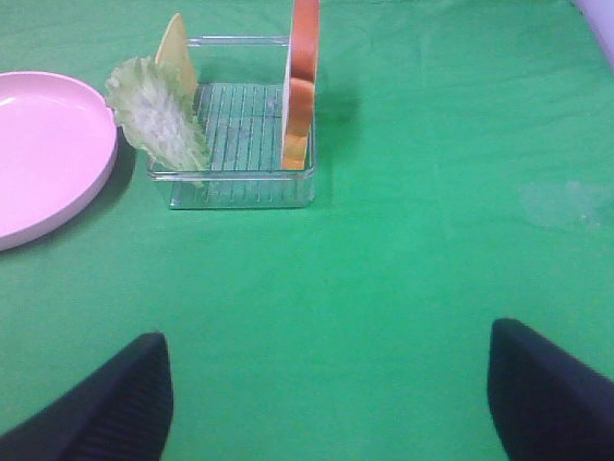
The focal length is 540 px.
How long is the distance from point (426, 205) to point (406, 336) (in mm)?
126

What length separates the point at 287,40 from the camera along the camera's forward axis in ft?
1.77

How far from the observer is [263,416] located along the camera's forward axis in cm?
34.9

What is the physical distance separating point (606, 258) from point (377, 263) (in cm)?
17.9

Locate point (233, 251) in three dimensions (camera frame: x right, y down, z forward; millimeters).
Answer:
(-57, 16, 430)

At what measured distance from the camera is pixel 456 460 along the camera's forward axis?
0.33m

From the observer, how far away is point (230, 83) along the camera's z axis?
0.56 meters

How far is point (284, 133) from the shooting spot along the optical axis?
454 mm

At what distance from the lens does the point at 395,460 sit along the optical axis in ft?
1.09

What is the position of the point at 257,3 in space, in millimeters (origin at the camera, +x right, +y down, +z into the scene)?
(-59, -275, 662)

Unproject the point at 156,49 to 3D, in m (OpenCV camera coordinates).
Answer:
(-0.165, -0.198, 0.602)

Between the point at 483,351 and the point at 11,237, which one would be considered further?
the point at 11,237

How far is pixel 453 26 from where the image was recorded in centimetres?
62.7

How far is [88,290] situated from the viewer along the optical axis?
41.0 centimetres

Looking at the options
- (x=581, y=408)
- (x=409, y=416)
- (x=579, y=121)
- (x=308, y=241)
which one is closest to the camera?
(x=581, y=408)

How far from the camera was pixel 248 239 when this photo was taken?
1.437 ft

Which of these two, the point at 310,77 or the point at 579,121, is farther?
the point at 579,121

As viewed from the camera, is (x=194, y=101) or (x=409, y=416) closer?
(x=409, y=416)

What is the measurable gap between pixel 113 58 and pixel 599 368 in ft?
1.77

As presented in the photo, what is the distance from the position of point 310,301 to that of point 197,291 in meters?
0.08

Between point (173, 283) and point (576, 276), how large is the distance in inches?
11.98

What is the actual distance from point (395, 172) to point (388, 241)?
7.8cm

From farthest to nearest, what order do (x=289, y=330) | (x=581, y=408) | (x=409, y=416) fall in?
(x=289, y=330)
(x=409, y=416)
(x=581, y=408)
